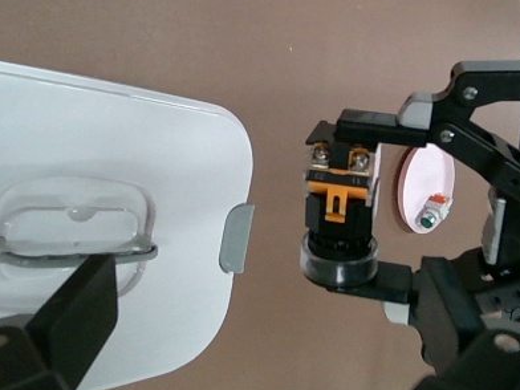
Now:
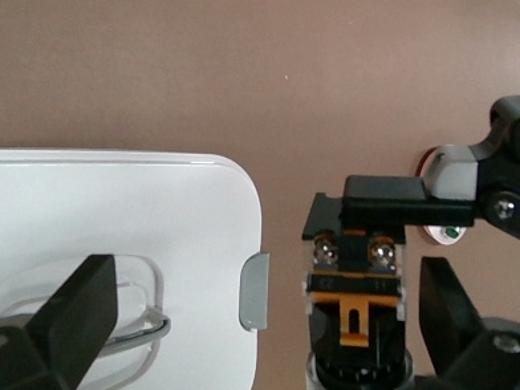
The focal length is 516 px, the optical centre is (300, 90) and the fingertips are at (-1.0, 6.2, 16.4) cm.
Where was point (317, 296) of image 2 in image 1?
[312, 185]
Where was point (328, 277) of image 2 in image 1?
[321, 172]
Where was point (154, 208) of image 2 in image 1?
[154, 145]
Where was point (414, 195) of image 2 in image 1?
[387, 123]
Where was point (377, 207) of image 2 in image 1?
[360, 128]
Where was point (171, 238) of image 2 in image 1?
[167, 174]
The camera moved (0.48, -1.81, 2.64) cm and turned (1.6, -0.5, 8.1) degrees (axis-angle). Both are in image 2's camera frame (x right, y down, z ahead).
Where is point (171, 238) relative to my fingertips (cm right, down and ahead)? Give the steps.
In image 1: (167, 174)
Lens distortion: small
Corrected for the turn = (167, 174) rotated by (-1.6, 0.5, -8.1) degrees = (185, 206)
Shift in y = 206 − 238 = -32 px
Pixels from centre = 206 − 90 = 116 px
Depth = (focal length × move down − pixels from centre × move ahead) ÷ shift = (516 × (-1.81) − 116 × 2.64) ÷ (-32) = (-933.96 − 306.24) ÷ (-32) = -1240.2 ÷ (-32) = 38.8 cm
Right of the camera = (x − centre x) × depth ÷ focal length = (171 − 300) × 38.8 ÷ 516 = -9.7 cm
Down from the camera = (y − centre y) × depth ÷ focal length = (238 − 90) × 38.8 ÷ 516 = 11.1 cm
From the fingertips = (right, down, depth) − fingertips = (-9.7, 11.1, 38.8) − (-1.0, 6.2, 16.4) = (-8.7, 4.9, 22.4) cm
Would the fingertips close on that exact spot? no
